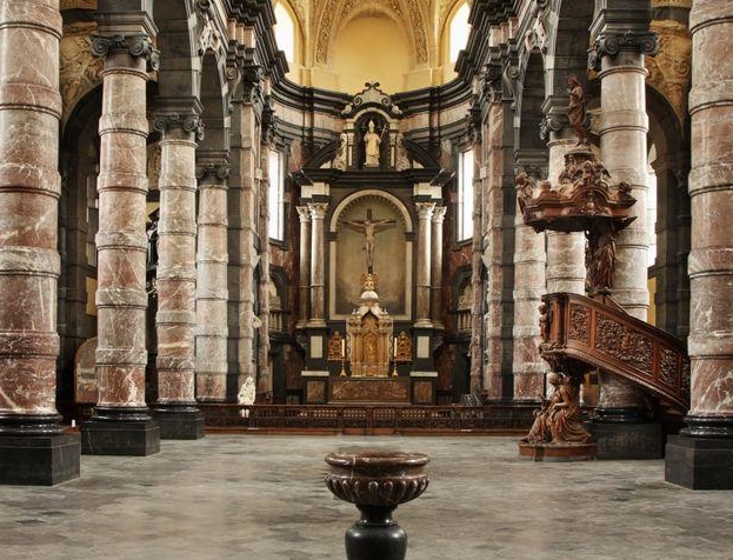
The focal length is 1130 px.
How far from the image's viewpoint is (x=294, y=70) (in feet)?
131

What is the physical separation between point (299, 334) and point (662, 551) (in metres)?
31.2

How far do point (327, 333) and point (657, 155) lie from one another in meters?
13.5

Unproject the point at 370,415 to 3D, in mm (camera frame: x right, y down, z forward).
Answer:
(74, 2726, 22868)

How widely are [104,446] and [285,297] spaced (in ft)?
72.6

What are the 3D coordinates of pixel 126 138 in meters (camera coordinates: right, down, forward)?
(-3.49, -2.06, 16.43)

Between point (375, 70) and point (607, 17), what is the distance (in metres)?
25.6

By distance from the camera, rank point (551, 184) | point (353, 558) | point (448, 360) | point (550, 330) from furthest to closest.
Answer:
point (448, 360)
point (551, 184)
point (550, 330)
point (353, 558)

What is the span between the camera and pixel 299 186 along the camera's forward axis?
39.7 meters

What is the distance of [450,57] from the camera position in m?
39.9

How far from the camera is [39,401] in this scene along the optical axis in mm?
12113

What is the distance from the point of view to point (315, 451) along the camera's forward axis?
59.7ft

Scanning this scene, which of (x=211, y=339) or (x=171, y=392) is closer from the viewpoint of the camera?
(x=171, y=392)

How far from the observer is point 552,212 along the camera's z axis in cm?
1617

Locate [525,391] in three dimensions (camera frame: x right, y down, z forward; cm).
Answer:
(352, 246, 2508)

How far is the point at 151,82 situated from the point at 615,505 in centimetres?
1893

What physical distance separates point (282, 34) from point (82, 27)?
13.6 metres

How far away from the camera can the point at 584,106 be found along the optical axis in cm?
1760

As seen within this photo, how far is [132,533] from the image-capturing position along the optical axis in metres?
8.73

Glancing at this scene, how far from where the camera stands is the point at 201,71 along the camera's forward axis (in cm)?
2332

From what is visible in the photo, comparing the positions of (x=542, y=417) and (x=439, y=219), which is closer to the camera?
(x=542, y=417)

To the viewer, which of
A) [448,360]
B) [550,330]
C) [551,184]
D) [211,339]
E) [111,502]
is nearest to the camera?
[111,502]

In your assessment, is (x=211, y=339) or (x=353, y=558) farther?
(x=211, y=339)
